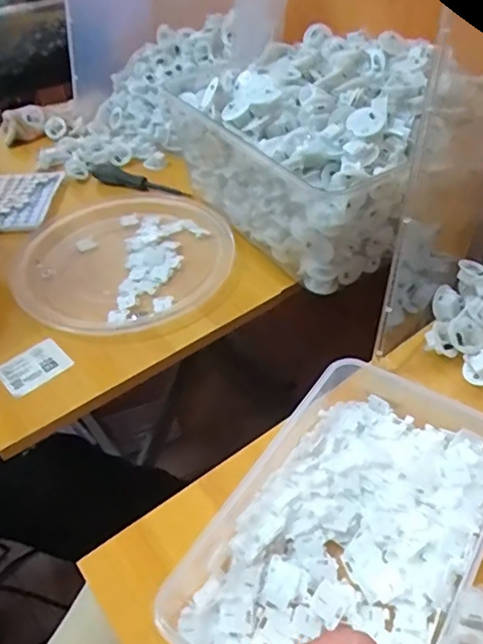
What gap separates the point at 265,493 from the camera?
0.39m

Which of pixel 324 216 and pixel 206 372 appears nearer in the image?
pixel 324 216

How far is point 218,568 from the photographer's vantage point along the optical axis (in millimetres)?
376

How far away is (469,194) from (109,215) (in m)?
0.41

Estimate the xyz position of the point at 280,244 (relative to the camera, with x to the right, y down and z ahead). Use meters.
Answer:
(0.041, -0.081, 0.584)

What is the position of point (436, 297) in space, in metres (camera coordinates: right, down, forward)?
(0.178, -0.022, 0.517)

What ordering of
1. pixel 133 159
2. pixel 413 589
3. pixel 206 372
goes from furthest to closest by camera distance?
1. pixel 206 372
2. pixel 133 159
3. pixel 413 589

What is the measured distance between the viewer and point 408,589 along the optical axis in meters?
0.35

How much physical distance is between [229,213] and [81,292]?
7.34 inches

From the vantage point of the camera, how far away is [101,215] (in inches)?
27.10

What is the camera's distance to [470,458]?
399mm

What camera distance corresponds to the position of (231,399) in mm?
959

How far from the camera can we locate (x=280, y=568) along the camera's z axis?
14.43 inches

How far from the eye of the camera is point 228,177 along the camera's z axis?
60.0cm

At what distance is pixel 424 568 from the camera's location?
1.166ft

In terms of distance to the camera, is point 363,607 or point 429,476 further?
point 429,476

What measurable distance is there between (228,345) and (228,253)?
1.088 feet

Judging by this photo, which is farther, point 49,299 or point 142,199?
point 142,199

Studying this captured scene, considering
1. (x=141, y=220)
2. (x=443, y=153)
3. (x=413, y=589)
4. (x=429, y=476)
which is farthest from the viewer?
(x=141, y=220)

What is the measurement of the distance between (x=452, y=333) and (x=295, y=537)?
23.1 cm

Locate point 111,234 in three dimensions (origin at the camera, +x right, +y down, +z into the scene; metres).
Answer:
(-0.155, -0.105, 0.674)

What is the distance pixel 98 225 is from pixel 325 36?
1.124ft

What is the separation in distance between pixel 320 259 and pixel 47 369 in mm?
272
